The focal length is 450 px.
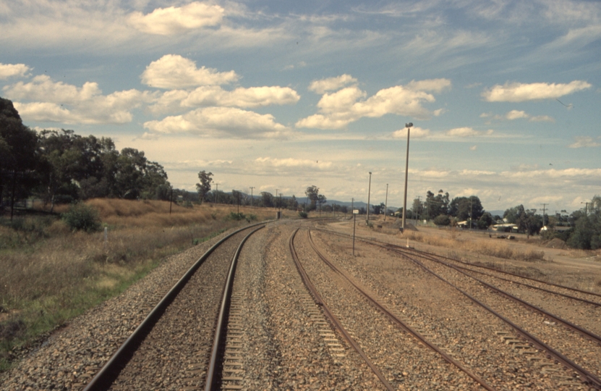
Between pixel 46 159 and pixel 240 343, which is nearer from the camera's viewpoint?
pixel 240 343

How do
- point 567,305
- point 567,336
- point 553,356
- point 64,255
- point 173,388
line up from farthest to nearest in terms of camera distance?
point 64,255
point 567,305
point 567,336
point 553,356
point 173,388

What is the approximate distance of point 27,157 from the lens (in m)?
41.3

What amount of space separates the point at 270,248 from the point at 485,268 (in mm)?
11756

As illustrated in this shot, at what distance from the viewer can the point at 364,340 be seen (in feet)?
29.2

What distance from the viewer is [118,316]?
10.3 m

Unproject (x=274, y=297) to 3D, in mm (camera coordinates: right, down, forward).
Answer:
(-740, 2890, 12711)

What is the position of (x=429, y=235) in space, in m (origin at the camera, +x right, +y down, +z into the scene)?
(12.98, 4.02, 44.81)

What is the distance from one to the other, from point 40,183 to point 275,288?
4036 centimetres

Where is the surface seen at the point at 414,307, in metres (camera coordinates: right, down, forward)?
(3.10, 3.04, 12.14)

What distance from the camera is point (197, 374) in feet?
22.5

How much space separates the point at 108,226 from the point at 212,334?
36.9m

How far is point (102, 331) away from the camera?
9000mm

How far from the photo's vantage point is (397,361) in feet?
25.5

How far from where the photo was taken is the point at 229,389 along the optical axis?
21.0 ft

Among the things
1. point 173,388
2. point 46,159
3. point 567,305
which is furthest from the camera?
point 46,159

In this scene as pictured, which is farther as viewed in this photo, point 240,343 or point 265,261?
point 265,261

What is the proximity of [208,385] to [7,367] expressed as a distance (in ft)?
12.5

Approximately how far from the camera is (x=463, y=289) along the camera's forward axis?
49.1ft

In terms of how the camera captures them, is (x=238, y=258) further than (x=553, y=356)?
Yes

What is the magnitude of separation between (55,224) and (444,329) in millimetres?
30647

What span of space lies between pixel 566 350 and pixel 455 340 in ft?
7.06

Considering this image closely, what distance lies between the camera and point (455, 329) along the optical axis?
10.0 meters
